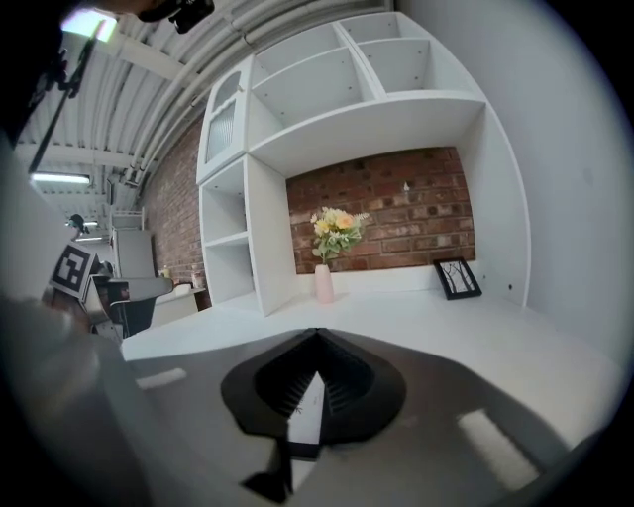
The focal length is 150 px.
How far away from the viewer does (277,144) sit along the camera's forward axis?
366 millimetres

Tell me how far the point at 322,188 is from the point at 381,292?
19.10 inches

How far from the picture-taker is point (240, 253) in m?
0.645

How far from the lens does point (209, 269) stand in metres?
0.495

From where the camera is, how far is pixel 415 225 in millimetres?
510

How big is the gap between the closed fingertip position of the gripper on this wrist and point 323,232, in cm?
34.6

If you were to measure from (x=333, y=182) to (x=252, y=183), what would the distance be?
1.131 feet

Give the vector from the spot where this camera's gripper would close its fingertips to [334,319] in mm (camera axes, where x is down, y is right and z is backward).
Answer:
(114, 48, -250)

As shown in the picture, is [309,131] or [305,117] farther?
[305,117]

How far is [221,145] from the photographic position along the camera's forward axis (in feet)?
1.361

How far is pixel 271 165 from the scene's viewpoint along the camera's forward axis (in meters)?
0.477

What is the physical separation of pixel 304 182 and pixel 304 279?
0.435m

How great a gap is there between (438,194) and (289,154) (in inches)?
22.31

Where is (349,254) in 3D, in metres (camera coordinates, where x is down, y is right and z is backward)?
(0.008, 0.130, -0.611)

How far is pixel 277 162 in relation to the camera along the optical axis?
0.463 metres

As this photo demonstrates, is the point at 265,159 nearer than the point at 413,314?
No

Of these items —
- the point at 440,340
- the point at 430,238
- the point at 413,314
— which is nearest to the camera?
the point at 440,340

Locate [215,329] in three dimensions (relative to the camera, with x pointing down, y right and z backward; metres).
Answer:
(0.205, -0.276, -0.330)

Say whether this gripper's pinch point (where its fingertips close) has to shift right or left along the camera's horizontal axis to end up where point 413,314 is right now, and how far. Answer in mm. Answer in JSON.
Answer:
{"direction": "right", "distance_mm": 239}

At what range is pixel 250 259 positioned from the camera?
701 millimetres

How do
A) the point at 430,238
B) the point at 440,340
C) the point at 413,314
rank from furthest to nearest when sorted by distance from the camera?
the point at 430,238 → the point at 413,314 → the point at 440,340

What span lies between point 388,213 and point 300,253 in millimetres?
415

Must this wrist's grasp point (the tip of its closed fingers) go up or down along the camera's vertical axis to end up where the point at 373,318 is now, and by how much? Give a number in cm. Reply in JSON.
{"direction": "down", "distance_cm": 10.5}

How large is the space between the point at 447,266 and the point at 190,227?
5.320 feet

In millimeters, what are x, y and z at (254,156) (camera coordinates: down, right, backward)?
(-304, -201, -402)

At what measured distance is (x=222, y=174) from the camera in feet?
1.420

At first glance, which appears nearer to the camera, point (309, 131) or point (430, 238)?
point (309, 131)
